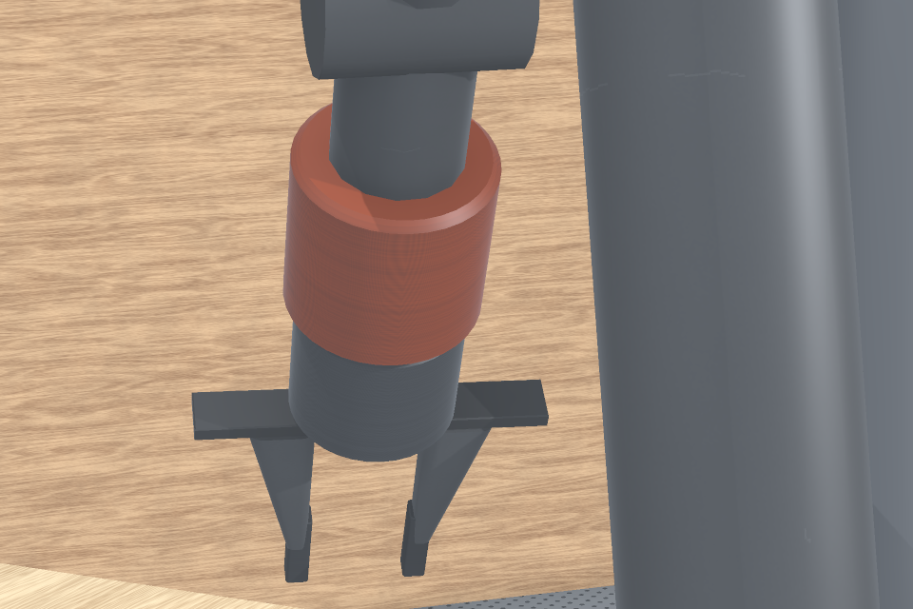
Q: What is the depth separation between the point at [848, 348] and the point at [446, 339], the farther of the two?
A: 14.2 inches
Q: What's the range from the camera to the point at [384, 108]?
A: 25.3 inches
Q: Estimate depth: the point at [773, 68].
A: 13.3 inches
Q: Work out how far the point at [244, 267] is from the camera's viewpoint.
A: 145.2 inches
